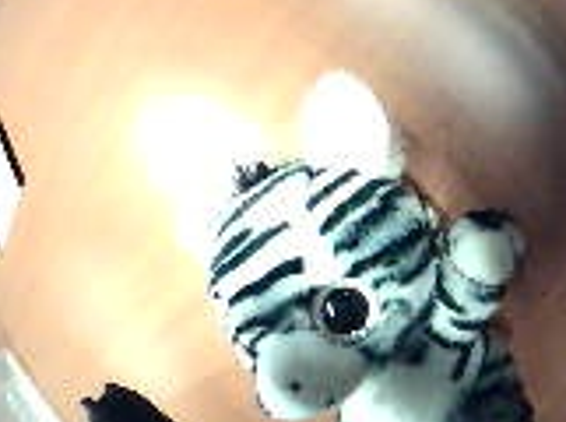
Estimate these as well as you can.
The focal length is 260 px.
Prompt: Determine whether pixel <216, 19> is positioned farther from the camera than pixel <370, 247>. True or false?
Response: true

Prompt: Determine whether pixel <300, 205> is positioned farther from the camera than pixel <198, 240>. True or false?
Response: false

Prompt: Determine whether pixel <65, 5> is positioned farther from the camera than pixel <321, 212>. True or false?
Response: true

